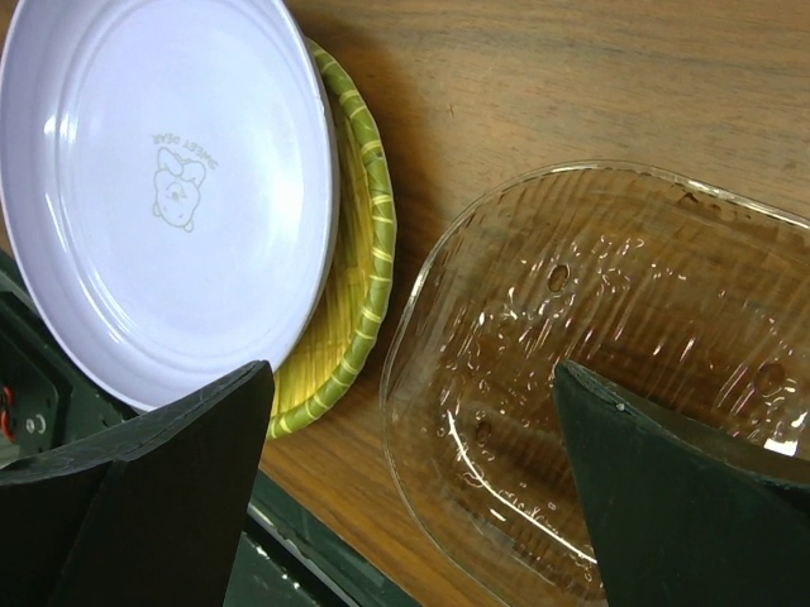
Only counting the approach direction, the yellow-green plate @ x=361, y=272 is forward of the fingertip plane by 4.6 centimetres.
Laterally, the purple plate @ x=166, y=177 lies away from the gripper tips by 11.2 centimetres left.
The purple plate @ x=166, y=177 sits 22.5 centimetres from the camera.
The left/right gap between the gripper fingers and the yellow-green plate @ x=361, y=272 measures 1.8 centimetres left.
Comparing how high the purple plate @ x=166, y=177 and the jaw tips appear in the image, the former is higher.
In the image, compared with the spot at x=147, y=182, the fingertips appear lower.
